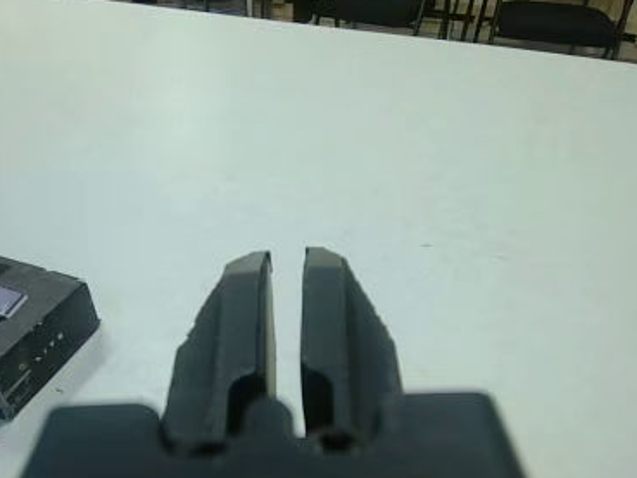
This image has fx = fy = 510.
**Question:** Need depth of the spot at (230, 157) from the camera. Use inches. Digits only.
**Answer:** 14.5

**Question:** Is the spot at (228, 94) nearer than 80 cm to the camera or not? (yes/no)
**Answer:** Yes

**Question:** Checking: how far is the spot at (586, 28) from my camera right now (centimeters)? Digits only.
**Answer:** 211.8

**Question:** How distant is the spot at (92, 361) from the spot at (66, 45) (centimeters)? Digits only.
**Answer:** 53.4

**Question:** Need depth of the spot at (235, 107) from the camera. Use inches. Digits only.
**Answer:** 17.8

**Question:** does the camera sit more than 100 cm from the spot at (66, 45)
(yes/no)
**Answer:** No

